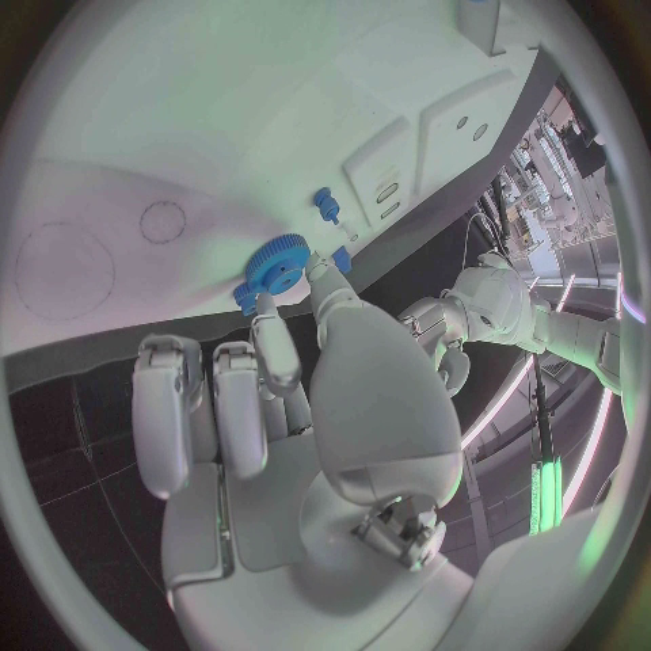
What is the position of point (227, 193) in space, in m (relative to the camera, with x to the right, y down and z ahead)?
(-0.047, -0.053, 0.077)

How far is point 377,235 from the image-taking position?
25.1 centimetres

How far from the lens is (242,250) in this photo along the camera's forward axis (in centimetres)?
12.3

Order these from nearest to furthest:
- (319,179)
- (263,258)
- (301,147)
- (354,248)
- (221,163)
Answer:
(221,163)
(301,147)
(319,179)
(263,258)
(354,248)

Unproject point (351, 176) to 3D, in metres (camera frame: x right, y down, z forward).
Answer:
(0.022, -0.080, 0.108)

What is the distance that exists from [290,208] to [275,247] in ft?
0.094

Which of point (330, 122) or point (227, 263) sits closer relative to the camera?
point (330, 122)

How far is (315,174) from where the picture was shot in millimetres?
100

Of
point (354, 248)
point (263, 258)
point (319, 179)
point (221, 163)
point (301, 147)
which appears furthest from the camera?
point (354, 248)

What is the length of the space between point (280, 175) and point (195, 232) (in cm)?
5.3

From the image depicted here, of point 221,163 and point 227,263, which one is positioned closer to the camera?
point 221,163

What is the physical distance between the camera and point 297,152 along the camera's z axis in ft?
0.258

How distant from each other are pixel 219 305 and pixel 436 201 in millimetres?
336

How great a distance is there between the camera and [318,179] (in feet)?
0.344

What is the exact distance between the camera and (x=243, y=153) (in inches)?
2.36

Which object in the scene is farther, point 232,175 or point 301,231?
point 301,231

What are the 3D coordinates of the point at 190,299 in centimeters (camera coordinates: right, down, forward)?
(-10.8, -1.7, 13.0)

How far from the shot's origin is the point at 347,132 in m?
0.080

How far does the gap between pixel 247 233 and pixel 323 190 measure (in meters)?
0.057

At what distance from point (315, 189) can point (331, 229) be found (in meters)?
0.062

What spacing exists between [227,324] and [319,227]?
0.162 m

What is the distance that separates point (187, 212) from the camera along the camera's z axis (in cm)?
7.0

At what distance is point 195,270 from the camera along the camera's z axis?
10.8 centimetres
